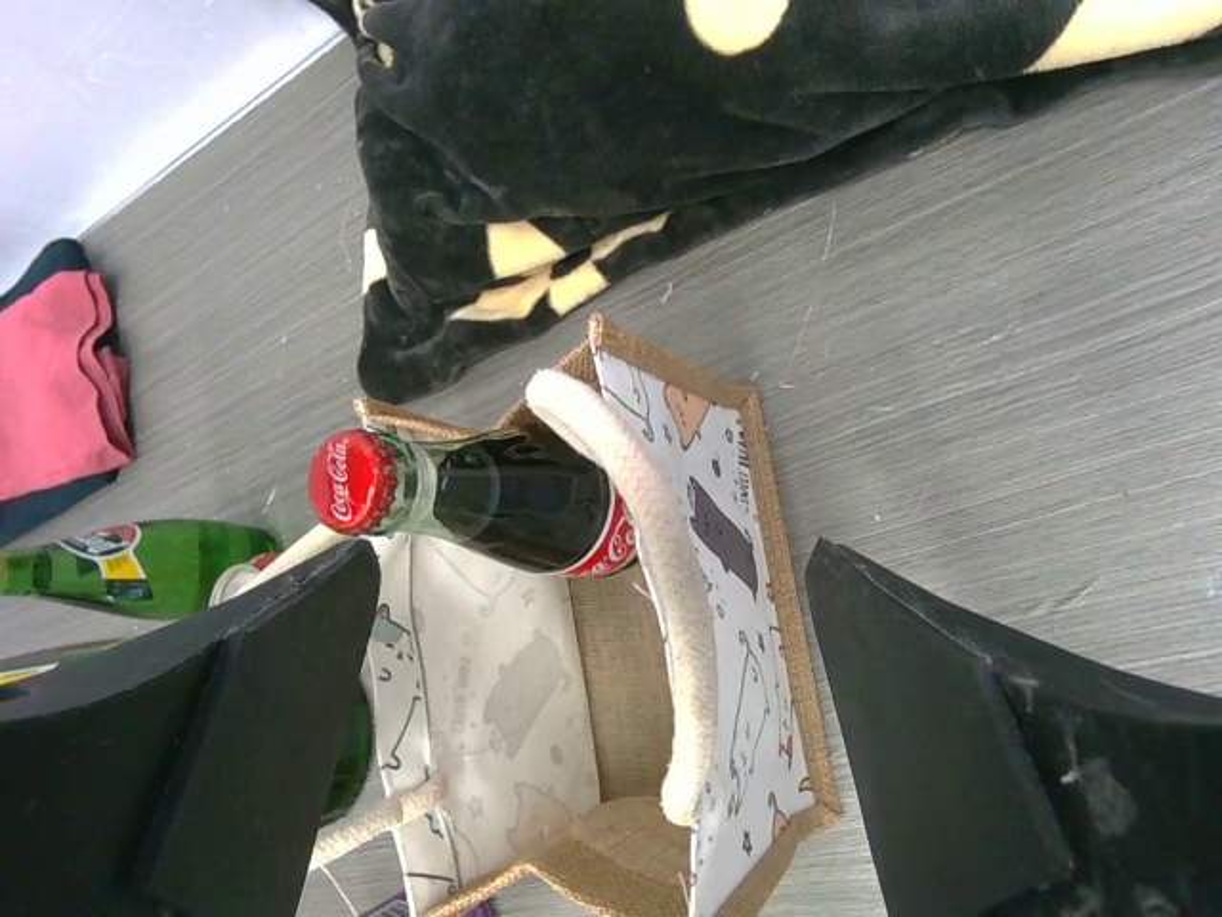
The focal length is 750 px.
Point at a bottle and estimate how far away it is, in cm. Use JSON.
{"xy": [159, 572], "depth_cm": 46.9}
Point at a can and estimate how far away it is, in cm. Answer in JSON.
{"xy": [231, 577], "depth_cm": 40.5}
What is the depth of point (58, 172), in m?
0.658
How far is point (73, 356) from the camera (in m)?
0.631
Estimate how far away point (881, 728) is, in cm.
11.0
